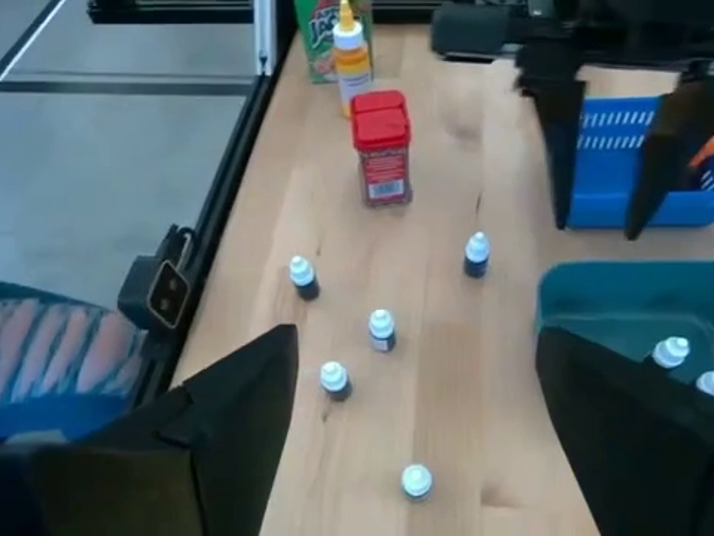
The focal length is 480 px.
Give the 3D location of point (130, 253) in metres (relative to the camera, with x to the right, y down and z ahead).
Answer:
(-0.713, -0.045, 1.547)

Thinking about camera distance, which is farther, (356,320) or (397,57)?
(397,57)

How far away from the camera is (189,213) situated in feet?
5.27

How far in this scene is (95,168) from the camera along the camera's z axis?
1.77 meters

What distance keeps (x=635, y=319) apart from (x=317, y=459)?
262 millimetres

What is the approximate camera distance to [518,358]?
361 millimetres

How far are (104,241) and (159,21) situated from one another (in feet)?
3.60

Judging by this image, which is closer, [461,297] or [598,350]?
[598,350]

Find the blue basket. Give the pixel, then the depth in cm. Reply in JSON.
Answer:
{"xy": [684, 157], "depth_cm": 21.1}

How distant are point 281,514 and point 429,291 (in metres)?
0.20

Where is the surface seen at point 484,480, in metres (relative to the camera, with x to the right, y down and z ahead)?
(0.085, 0.141, 0.318)

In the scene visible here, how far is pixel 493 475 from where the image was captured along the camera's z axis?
1.048ft

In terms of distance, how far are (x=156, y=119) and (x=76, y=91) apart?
449 millimetres

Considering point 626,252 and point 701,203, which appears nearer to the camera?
point 701,203

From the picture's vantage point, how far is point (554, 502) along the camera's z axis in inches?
12.07

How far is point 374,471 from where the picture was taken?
32.9 cm

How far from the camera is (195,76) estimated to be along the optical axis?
1999 mm

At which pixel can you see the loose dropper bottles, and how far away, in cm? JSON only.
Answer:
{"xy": [380, 326], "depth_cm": 34.5}

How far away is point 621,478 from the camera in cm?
7.5
